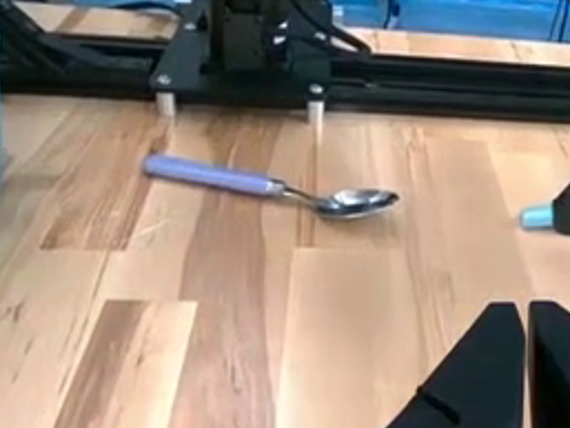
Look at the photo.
1. Work out how far the surface at x=196, y=384 is from the camera's viewpoint. Use mm. Leave out the unit.
337
2. Please tell me the depth of the surface at x=320, y=214 as seen from the camera. Use mm. Leave out the unit.
447
3. The surface at x=353, y=231 nearer to the lens than the surface at x=409, y=424?
No.
4. Who is nearer to the camera, the surface at x=242, y=18 or the surface at x=116, y=196?
surface at x=116, y=196
5. Range to the surface at x=134, y=389 in mm? Leave out the unit.
336
6. Kindly provide the distance between the surface at x=116, y=196 and the surface at x=242, y=18. Use mm. Leave out the unit.
161
7. Taking depth into account, what's the distance between the surface at x=409, y=424 and the surface at x=320, y=214 in mm? Leave out the unit.
381
8. How far would I have to move to get from the surface at x=134, y=389 to the surface at x=196, y=384 in a straight line in mm? Leave out the unit.
26
